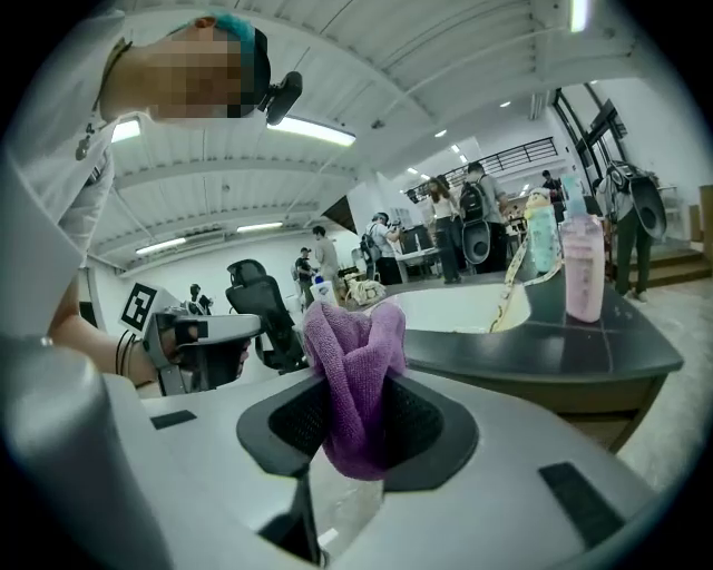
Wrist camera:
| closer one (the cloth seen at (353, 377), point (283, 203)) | The cloth seen at (353, 377). |
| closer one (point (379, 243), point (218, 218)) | Point (379, 243). |
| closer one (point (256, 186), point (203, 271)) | Point (256, 186). |
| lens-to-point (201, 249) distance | 3.31 meters. |
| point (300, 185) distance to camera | 3.13 meters. |
